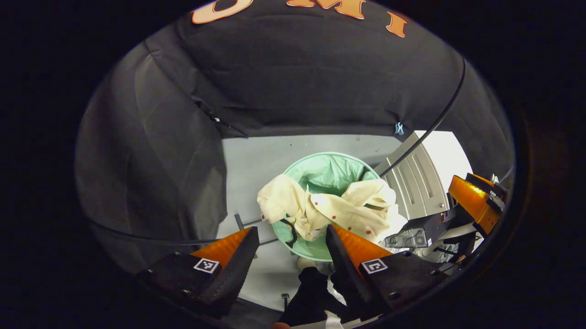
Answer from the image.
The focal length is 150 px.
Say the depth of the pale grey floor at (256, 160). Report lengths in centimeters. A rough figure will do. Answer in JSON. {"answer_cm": 99}
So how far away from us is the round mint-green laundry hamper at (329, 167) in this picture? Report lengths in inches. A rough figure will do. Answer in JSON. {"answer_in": 21}
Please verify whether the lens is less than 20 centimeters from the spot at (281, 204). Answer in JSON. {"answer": false}
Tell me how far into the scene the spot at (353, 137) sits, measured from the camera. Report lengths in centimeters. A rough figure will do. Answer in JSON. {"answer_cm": 111}
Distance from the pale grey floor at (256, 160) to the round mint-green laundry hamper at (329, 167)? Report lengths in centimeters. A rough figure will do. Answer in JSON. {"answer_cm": 60}
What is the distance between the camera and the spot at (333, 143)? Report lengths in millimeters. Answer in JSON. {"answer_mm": 1069}
